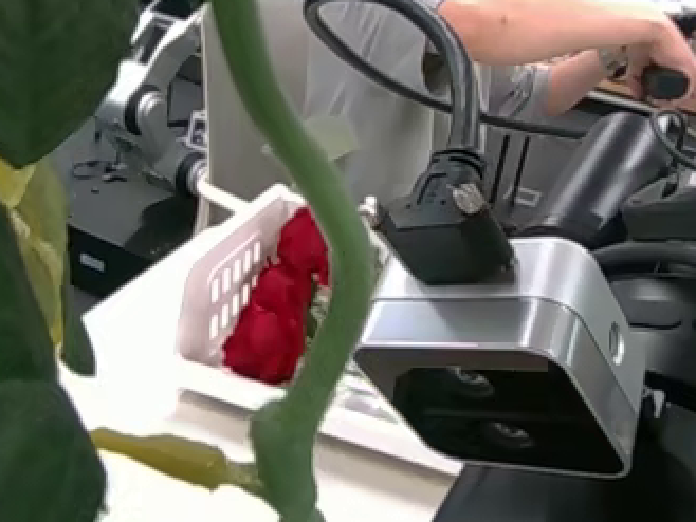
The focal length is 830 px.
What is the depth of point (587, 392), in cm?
13.3
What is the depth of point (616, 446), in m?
0.141
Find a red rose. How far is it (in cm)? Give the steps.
Pixel: (303, 246)
Edges: (288, 220), (316, 280)
Span in the image = sqrt((316 - 288)**2 + (280 - 220)**2) = 66 px
Actual span ~ 6.9 cm
Depth = focal length * actual span / span in the image = 830 * 6.9 / 66 = 86.8 cm
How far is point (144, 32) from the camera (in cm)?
233.0
